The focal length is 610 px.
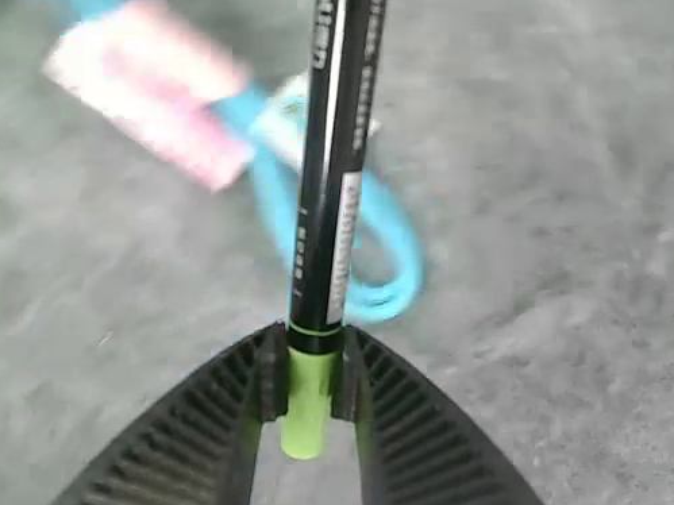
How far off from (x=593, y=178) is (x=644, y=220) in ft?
0.079

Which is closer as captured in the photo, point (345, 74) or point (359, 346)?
point (345, 74)

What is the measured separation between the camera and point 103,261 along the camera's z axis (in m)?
0.205

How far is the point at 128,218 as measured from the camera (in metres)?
0.202

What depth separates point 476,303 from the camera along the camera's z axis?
8.35 inches

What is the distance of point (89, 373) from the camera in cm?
21.5

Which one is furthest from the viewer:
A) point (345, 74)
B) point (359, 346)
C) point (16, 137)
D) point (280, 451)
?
point (280, 451)

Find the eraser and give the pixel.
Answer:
(153, 74)

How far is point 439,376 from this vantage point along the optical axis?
0.218 meters

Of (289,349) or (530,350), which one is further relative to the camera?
(530,350)

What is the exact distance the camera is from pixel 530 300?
212mm

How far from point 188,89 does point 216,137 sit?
0.052 ft

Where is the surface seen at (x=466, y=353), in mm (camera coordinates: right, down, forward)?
(46, 36, 217)

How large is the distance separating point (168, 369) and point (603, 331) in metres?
0.155

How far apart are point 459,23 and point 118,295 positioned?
14.3 centimetres

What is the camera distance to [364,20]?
0.311 feet

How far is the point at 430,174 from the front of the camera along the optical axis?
0.201m

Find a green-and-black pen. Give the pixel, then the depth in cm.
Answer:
[330,154], 10.5 cm

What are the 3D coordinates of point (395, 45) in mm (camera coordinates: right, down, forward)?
(18, -65, 191)

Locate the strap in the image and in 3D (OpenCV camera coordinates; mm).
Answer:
[381,250], at (15, -1, 207)
